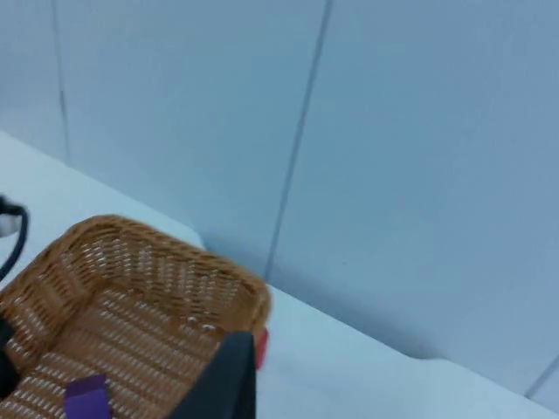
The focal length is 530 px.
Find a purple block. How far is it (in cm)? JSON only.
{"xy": [86, 399], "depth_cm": 56.0}
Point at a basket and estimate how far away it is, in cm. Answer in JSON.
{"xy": [120, 301], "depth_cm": 69.8}
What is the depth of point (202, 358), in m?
0.66
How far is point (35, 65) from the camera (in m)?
0.78
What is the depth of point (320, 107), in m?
0.59
